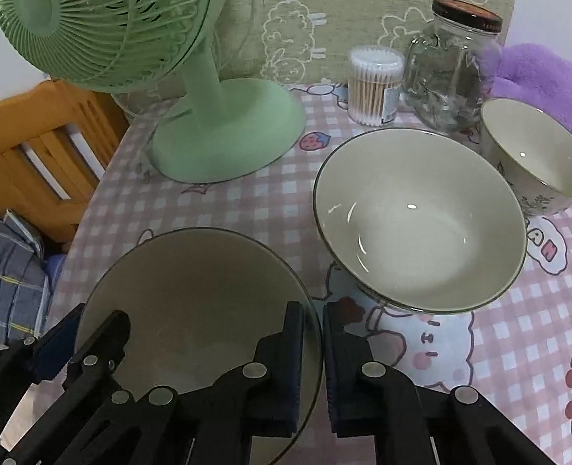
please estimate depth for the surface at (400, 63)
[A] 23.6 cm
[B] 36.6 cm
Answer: A
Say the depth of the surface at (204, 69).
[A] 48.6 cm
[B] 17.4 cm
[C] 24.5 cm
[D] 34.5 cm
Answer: C
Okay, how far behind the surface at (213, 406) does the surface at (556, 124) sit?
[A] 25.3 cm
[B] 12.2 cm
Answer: B
